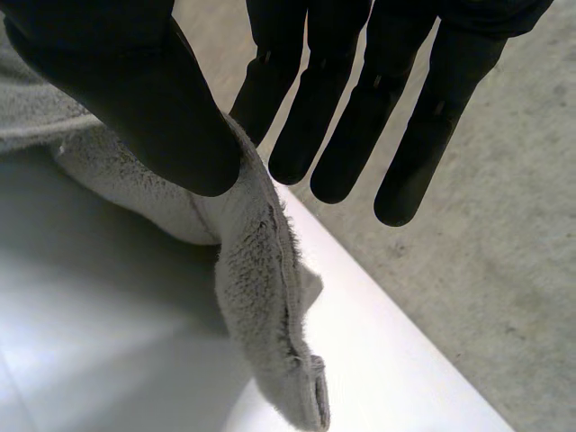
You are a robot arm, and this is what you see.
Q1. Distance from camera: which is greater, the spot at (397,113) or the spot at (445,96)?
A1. the spot at (397,113)

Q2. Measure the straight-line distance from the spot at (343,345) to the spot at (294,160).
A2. 13.0 inches

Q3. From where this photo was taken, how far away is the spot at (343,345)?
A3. 16.1 inches

